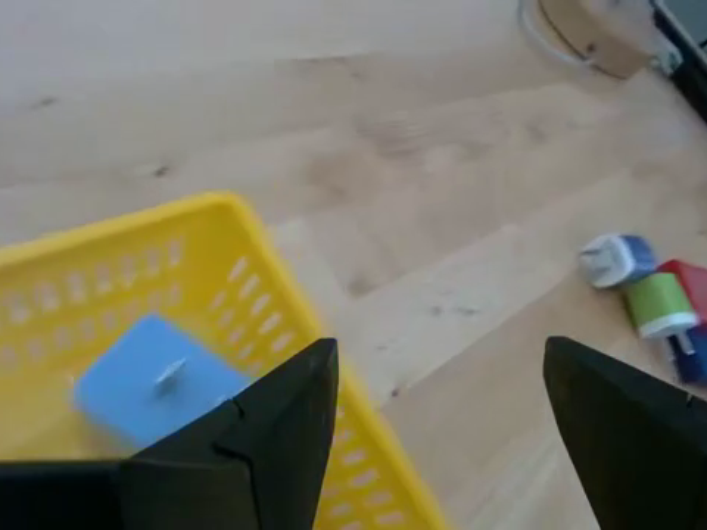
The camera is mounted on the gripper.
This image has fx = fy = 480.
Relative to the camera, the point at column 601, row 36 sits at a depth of 430 mm.
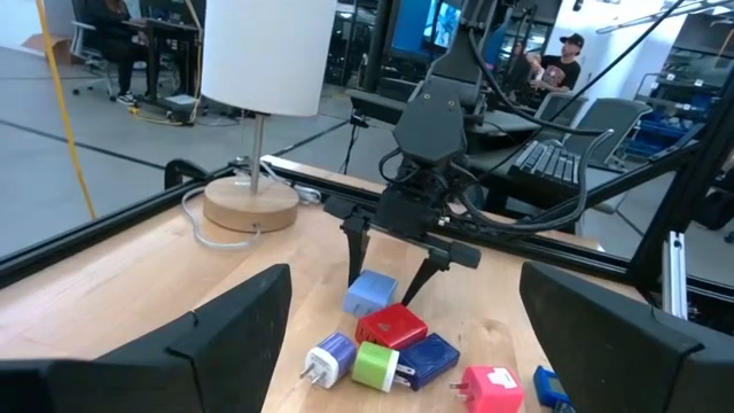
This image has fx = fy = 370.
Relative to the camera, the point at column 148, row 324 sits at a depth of 335 mm.
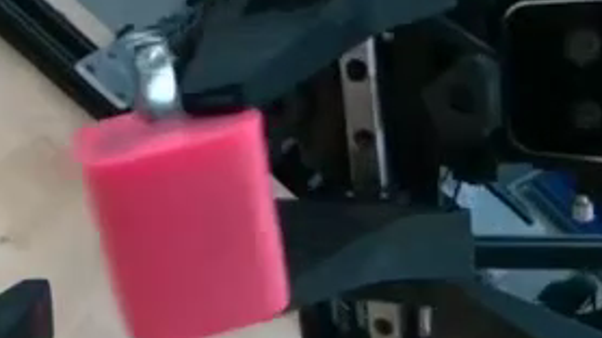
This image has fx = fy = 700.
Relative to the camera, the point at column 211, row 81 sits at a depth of 134 mm.
